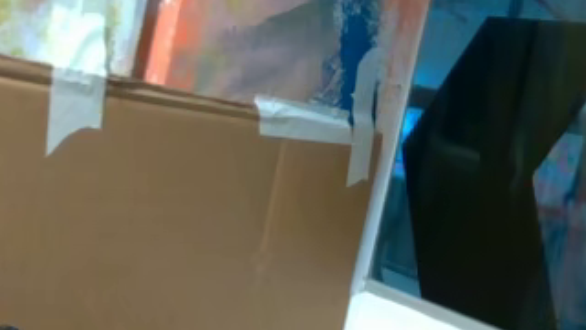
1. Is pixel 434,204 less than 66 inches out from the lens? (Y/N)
Y
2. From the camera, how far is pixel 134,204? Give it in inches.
22.9 inches
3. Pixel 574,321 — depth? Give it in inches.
29.4 inches
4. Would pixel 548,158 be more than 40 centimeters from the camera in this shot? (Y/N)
Y
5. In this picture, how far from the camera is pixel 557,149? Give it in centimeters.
77.4 centimeters
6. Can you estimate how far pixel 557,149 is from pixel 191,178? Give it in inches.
18.9 inches
